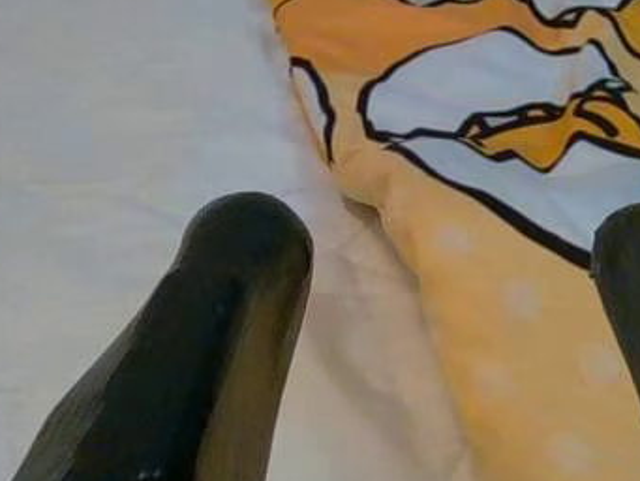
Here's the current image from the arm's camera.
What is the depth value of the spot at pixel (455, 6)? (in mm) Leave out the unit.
455
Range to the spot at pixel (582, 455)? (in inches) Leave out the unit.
7.8
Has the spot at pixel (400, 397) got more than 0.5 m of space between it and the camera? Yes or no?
No.
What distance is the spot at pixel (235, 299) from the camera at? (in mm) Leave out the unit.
78
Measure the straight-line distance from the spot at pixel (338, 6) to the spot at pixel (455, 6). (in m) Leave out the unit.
0.072
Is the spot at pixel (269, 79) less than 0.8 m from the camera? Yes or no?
Yes.
